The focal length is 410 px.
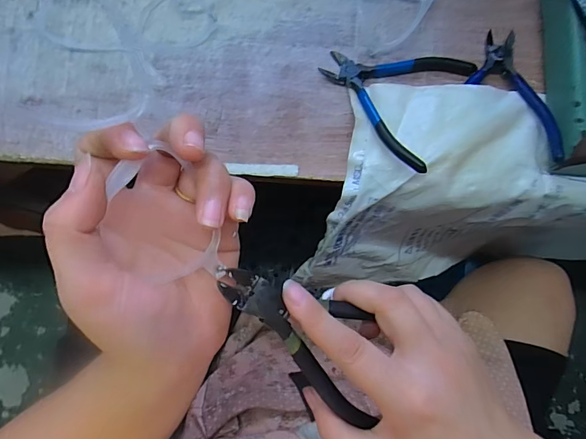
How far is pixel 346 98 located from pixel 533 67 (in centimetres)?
16.9

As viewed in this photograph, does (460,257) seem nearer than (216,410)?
No

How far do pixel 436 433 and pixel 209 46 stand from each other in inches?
12.77

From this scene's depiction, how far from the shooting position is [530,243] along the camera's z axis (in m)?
0.614

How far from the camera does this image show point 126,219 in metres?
0.189

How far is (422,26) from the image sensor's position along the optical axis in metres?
0.353

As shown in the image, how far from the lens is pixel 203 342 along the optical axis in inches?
7.88

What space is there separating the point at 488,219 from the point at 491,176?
0.064m

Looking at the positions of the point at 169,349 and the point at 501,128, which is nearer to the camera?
the point at 169,349

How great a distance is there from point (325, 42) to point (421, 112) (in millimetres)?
102

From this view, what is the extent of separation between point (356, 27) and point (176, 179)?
238 mm

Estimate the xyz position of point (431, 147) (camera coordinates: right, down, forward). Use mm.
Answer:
(110, -57, 315)

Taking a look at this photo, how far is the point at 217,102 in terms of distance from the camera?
0.341 m

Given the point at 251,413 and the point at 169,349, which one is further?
the point at 251,413

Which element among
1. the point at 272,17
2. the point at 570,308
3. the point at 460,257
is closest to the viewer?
the point at 272,17

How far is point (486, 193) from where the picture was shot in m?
0.325

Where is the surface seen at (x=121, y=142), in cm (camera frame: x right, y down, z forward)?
(-6.7, -3.0, 16.5)

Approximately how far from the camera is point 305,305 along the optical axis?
0.649 feet

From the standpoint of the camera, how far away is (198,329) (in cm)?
19.7

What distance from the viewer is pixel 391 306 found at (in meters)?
0.203

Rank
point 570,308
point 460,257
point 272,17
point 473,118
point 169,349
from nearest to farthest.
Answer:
point 169,349
point 473,118
point 272,17
point 570,308
point 460,257

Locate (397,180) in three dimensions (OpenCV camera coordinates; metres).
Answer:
(0.082, -0.031, 0.316)
